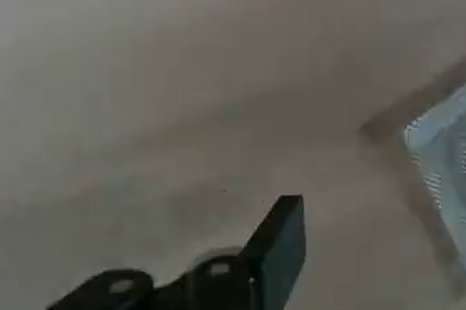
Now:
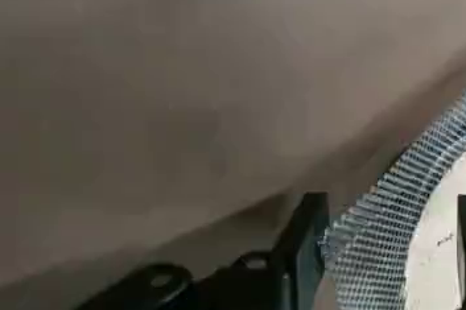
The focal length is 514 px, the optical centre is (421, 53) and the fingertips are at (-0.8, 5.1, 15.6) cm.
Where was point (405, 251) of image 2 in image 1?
out of view
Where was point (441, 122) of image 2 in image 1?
out of view
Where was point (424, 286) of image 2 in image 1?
out of view
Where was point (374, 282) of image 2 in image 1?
[446, 172]
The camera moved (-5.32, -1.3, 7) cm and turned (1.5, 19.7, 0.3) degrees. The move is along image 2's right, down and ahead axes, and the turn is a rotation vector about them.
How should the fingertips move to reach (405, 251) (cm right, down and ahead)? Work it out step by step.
Match in image 1: out of view, so can't triangulate
Depth by eye ≈ 17.9 cm
Right of the camera = (x - centre x) × depth / focal length = (405 - 421) × 17.9 / 514 = -0.6 cm
Down from the camera = (y - centre y) × depth / focal length = (251 - 53) × 17.9 / 514 = 6.9 cm
Offset = (right, down, depth) - fingertips = (-0.6, 6.9, 17.9) - (-0.8, 5.1, 15.6) = (0.2, 1.8, 2.3) cm
Between the fingers? no
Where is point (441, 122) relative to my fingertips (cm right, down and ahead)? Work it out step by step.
Match in image 1: out of view, so can't triangulate
Depth by eye ≈ 19.1 cm
Right of the camera = (x - centre x) × depth / focal length = (441 - 421) × 19.1 / 514 = 0.7 cm
Down from the camera = (y - centre y) × depth / focal length = (122 - 53) × 19.1 / 514 = 2.6 cm
Offset = (right, down, depth) - fingertips = (0.7, 2.6, 19.1) - (-0.8, 5.1, 15.6) = (1.5, -2.5, 3.5) cm
Between the fingers? no
